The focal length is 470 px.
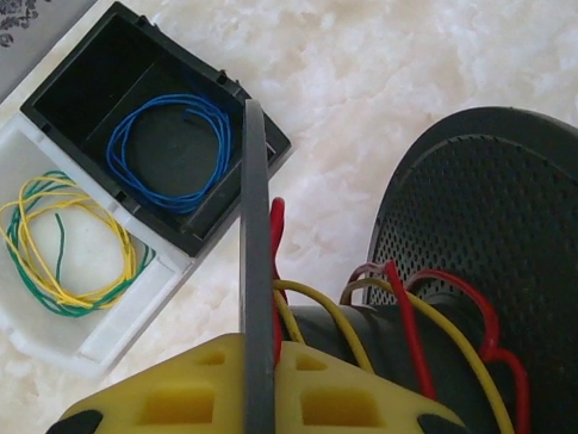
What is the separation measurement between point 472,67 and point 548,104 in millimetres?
66

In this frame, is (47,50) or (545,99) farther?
(47,50)

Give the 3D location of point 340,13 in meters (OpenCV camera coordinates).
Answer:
(0.047, -0.186, 0.423)

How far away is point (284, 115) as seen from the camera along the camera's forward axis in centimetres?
41.0

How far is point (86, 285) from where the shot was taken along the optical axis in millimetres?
396

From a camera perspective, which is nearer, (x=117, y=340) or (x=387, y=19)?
(x=117, y=340)

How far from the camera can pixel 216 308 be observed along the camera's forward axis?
385 millimetres

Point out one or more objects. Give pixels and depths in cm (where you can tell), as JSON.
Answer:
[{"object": "table", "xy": [420, 23], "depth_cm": 41.1}, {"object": "white box", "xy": [110, 321], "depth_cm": 34.9}, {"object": "spool", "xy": [527, 249]}, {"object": "blue coil", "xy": [117, 152], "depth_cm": 41.2}, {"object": "yellow-green coil", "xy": [60, 243], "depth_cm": 40.6}, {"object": "black box", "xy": [80, 82], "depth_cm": 37.9}]

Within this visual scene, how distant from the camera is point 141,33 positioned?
36.4cm

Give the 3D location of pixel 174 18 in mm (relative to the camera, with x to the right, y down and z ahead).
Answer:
(-113, -196, 446)

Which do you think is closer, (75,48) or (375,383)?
(375,383)

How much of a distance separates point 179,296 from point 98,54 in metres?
0.21

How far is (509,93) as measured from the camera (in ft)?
1.27

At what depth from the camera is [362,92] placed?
405mm

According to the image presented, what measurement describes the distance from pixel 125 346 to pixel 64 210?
0.13 metres

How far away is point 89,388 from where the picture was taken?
0.38 metres

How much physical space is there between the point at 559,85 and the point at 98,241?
1.334ft

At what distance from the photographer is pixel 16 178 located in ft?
1.25
